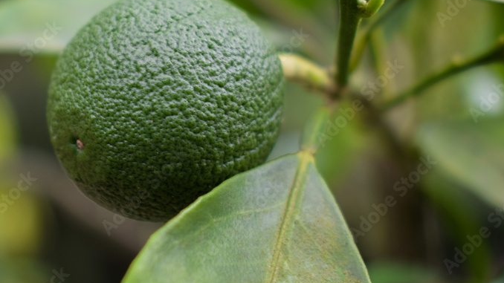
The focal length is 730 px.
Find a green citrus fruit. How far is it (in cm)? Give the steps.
Location: (163, 100)
Endpoints: (65, 167), (263, 36)
Size in the image = √((263 - 65)² + (167 - 36)²) = 237 px
Actual size ≈ 4.8 cm
Depth = focal length × actual size / size in the image = 730 × 4.8 / 237 = 14.8 cm
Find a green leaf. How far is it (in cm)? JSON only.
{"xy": [26, 21], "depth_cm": 21.4}
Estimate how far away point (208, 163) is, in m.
0.144
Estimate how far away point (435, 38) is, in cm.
24.3
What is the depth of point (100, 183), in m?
0.146
